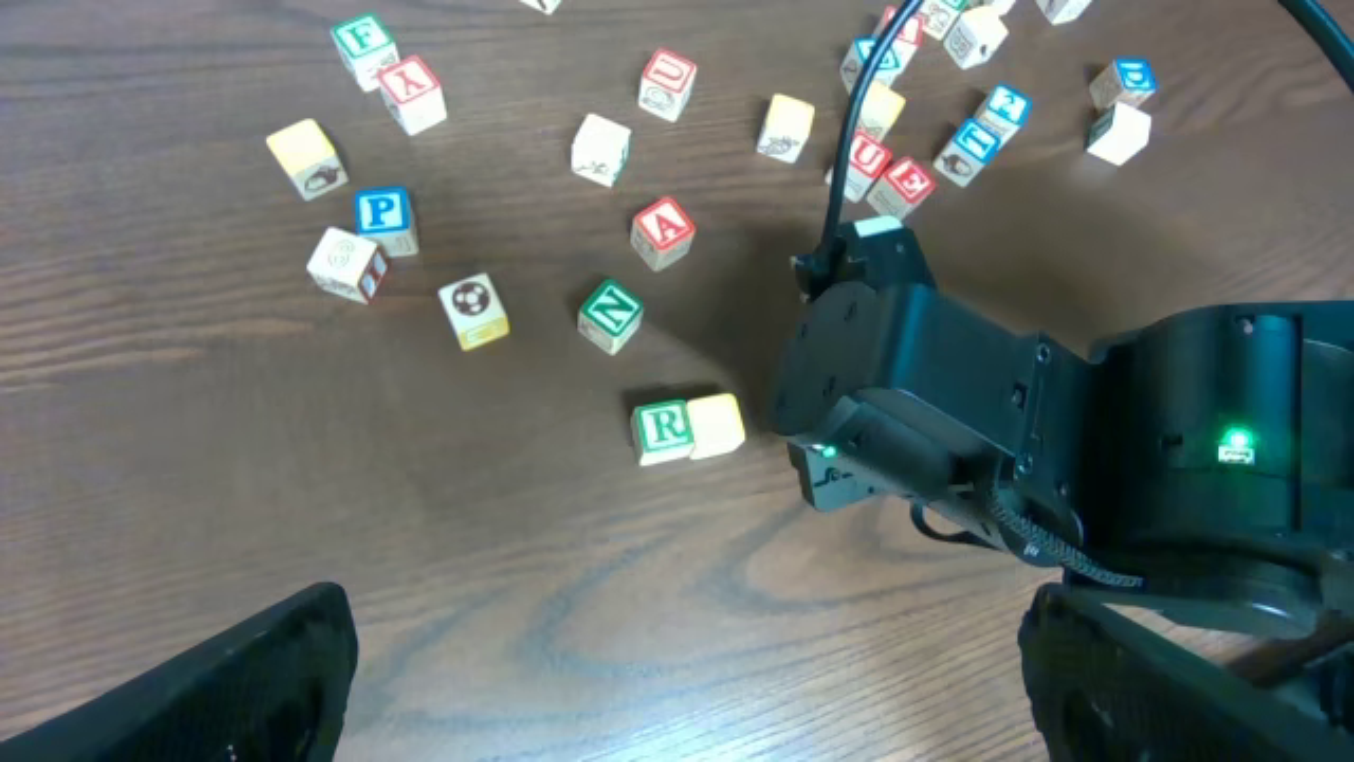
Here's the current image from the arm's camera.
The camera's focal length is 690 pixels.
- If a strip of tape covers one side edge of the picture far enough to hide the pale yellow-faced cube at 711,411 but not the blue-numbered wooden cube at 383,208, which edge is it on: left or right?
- Right
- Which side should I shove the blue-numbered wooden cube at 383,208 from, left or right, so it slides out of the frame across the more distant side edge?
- Left
